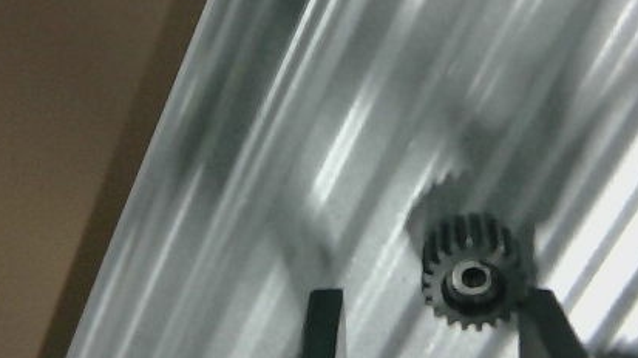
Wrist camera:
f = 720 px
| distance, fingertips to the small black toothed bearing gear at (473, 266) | 2 centimeters |
